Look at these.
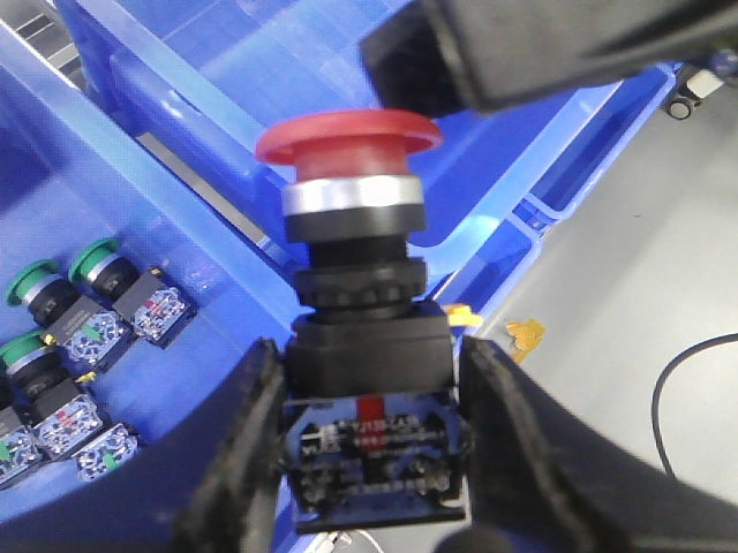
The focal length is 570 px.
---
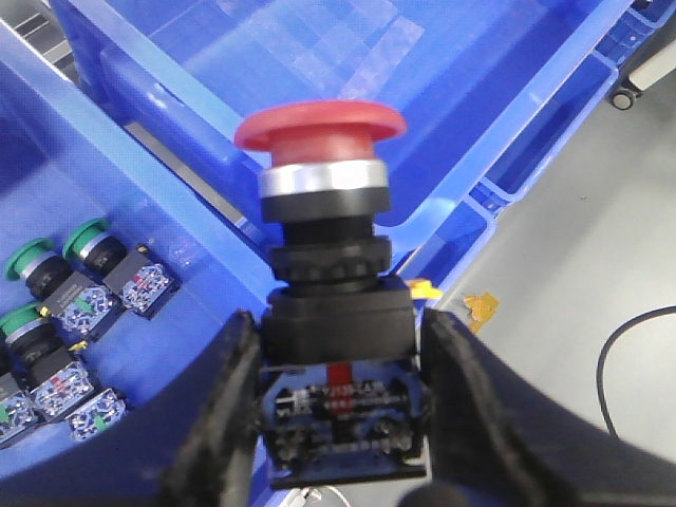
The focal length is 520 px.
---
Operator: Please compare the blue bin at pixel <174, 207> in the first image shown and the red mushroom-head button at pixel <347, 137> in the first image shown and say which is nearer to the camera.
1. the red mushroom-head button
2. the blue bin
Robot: 1
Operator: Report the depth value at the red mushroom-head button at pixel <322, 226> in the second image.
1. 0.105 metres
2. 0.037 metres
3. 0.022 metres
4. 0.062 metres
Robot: 1
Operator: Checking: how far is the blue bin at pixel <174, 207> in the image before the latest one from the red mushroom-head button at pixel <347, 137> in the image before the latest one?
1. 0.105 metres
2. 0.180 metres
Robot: 2
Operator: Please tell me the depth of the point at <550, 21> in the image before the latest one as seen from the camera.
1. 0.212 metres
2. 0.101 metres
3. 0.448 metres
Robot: 2
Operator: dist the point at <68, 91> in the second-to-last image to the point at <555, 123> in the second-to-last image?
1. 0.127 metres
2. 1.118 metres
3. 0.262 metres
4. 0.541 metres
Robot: 3
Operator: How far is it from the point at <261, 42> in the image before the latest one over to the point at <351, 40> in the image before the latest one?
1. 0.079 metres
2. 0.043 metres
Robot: 1
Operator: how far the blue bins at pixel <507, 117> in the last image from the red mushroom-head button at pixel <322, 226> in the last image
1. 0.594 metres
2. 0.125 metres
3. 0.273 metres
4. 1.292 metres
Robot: 3
